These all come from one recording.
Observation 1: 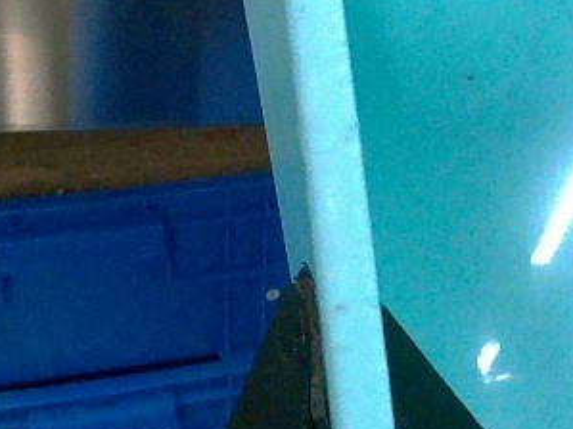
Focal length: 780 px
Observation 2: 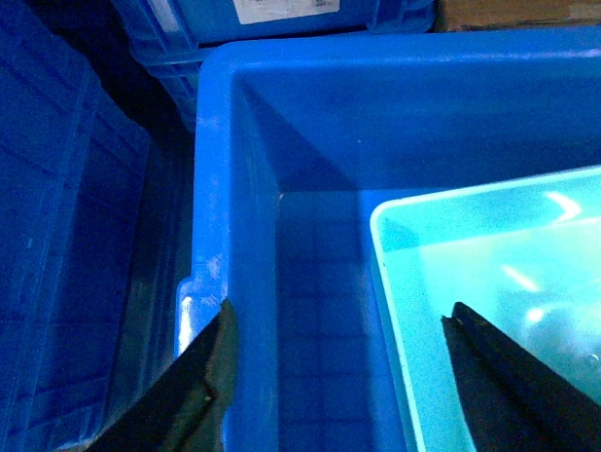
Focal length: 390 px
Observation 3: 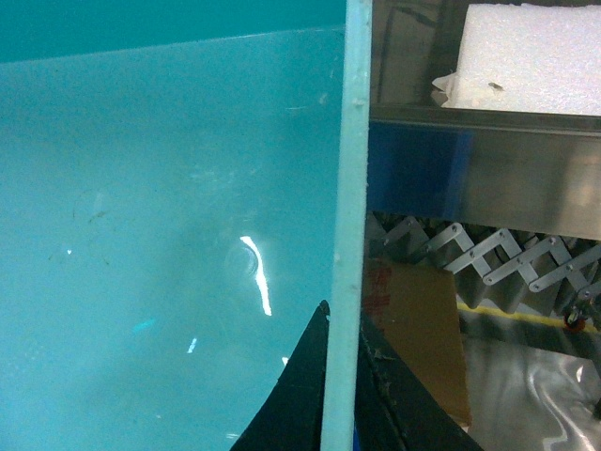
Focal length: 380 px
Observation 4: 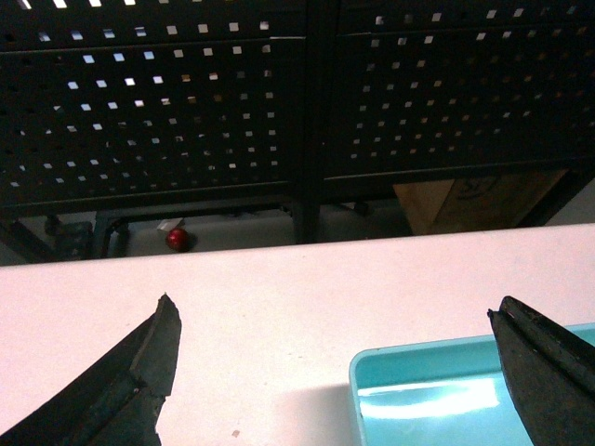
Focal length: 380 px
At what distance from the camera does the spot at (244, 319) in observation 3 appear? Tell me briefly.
Roughly 0.157 meters.
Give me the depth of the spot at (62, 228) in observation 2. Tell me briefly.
Close to 0.379 meters.
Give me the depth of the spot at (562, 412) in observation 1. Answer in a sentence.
That's 0.167 meters.
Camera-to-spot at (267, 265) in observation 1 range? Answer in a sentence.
I'd say 0.505 meters.
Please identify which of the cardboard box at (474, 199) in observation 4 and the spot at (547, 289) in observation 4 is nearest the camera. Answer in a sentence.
It's the spot at (547, 289) in observation 4.
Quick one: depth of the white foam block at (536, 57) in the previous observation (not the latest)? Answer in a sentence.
The depth is 0.299 meters.
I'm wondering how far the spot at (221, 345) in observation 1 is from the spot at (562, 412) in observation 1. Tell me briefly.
approx 0.381 meters
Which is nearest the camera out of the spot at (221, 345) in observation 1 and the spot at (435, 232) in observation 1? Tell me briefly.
the spot at (435, 232) in observation 1
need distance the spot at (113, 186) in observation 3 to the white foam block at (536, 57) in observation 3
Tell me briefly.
Around 0.325 meters, point to point.
